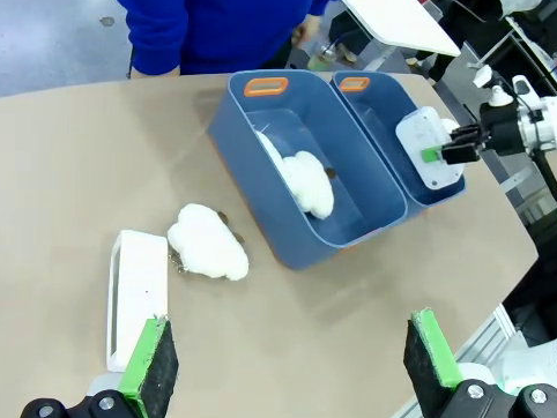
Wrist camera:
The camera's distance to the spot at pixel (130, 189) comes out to 49.2 centimeters.
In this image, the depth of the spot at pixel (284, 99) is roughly 67.3 centimeters.
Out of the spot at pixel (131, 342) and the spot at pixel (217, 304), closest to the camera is the spot at pixel (131, 342).
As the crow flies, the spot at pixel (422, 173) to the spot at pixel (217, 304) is 42.8 centimeters.
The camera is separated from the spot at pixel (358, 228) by 64.6 centimeters.
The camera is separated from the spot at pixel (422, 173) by 70.2 centimeters.
